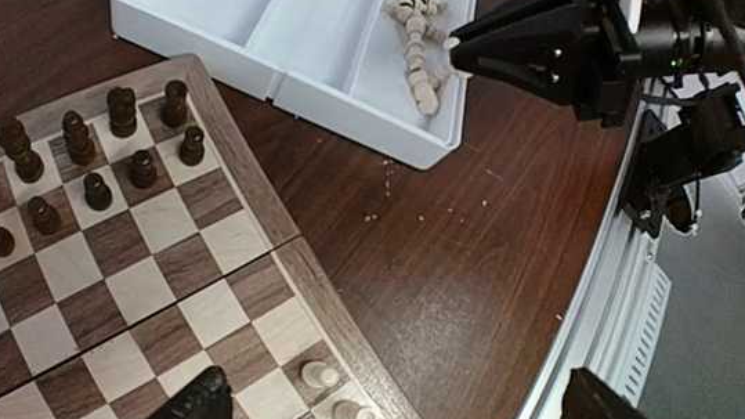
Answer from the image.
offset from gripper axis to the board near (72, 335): 16.7cm to the left, 7.4cm down.
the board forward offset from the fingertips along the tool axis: 6.8cm.
